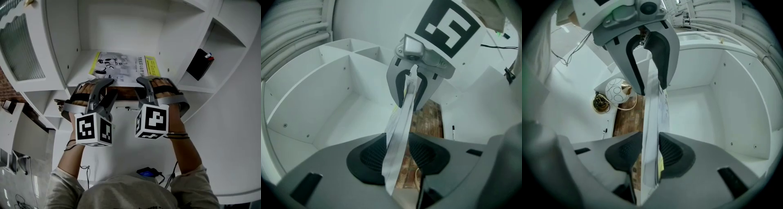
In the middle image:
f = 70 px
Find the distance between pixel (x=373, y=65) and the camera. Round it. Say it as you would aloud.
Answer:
Twenty-five centimetres.
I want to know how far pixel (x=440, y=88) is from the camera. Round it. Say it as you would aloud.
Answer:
Fifty centimetres.
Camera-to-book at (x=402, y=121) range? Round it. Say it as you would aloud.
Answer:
Thirteen centimetres.
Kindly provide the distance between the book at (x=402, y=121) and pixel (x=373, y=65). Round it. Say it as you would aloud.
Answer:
Twenty-four centimetres.
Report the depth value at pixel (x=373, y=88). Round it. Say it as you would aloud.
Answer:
Thirty-four centimetres.
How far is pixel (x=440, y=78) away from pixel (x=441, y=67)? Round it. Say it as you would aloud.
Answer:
Two centimetres.
